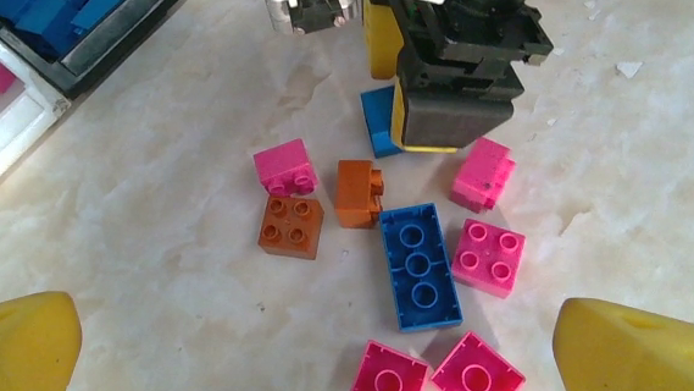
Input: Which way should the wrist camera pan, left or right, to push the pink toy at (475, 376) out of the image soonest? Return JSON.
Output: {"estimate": "left"}
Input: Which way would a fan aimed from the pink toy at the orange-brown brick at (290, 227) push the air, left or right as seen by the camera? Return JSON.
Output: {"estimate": "left"}
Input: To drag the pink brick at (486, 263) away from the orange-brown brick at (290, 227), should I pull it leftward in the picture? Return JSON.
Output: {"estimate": "no"}
